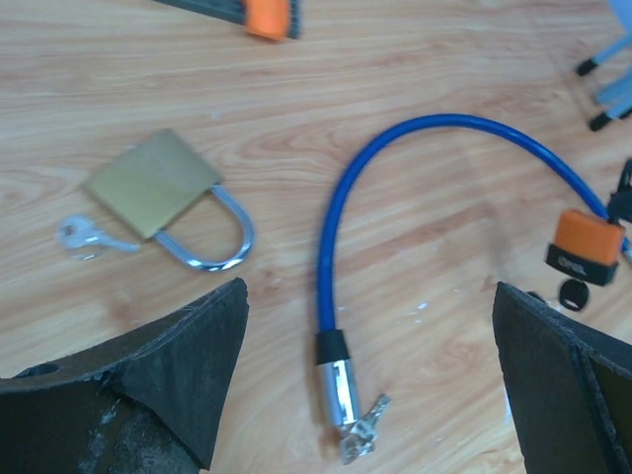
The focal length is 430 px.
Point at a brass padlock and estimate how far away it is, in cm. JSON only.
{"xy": [160, 177], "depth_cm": 27.7}
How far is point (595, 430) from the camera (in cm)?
8.1
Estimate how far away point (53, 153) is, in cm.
26.8
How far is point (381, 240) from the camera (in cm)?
35.1
